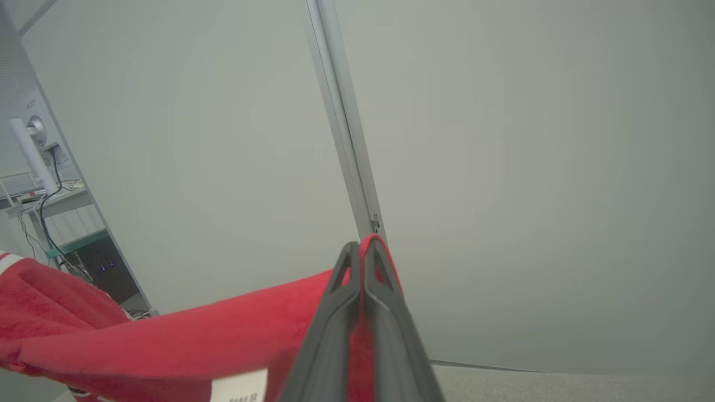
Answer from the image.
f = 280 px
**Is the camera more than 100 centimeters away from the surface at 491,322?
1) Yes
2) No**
2)

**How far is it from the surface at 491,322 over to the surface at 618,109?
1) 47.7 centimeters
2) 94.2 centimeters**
1)

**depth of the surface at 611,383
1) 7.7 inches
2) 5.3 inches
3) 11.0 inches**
3)

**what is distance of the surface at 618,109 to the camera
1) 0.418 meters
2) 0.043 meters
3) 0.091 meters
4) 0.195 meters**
1)

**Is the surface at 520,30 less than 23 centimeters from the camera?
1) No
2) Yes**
1)

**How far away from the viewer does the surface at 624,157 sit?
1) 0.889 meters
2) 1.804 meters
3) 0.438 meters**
3)

